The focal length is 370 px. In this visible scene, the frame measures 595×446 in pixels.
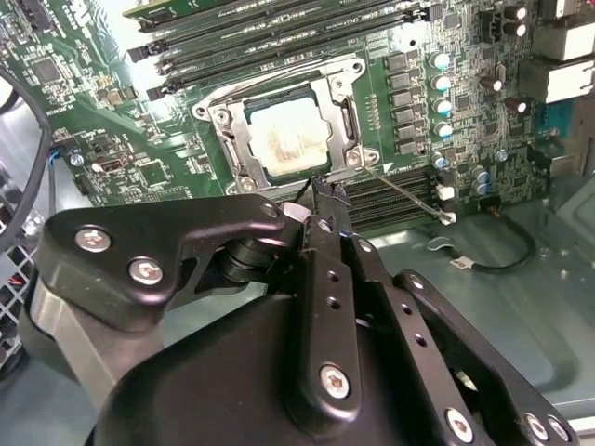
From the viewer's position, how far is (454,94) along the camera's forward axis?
8.49 inches

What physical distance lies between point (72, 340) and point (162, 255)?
2.2 centimetres

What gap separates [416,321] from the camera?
0.089 m

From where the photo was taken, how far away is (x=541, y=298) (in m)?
0.195

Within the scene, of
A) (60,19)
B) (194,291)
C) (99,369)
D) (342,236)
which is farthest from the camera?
(60,19)

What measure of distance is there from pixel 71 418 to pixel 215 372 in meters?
0.199

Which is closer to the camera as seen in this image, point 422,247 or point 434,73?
point 434,73

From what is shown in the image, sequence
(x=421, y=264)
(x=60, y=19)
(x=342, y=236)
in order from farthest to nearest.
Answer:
(x=421, y=264)
(x=60, y=19)
(x=342, y=236)

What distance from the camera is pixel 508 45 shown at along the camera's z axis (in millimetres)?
202

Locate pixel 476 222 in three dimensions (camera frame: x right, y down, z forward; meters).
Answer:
(0.126, 0.001, 0.255)

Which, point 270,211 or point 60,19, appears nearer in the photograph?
point 270,211

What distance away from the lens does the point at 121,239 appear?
73 mm

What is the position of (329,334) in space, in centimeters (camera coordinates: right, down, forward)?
(0.7, 2.2, 7.2)

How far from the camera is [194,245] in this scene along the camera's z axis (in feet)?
0.285

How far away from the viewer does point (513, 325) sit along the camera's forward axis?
0.616 ft

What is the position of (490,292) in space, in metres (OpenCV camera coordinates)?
(0.111, 0.040, 0.209)

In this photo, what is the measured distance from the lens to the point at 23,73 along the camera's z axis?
204 mm

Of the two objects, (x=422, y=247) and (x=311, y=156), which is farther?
(x=422, y=247)

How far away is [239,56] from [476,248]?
0.186 m

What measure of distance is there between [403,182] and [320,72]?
9.0cm

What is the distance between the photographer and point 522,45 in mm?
202

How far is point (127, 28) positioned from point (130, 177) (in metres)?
0.089

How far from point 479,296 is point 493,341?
0.031m
